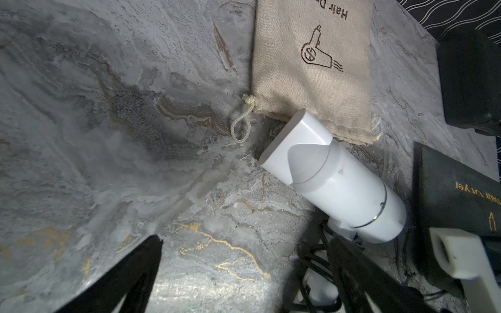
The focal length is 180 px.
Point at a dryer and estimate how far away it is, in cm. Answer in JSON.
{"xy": [333, 184], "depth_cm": 16.2}
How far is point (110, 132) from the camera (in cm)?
14.9
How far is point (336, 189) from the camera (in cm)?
16.4
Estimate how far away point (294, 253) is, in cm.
20.5
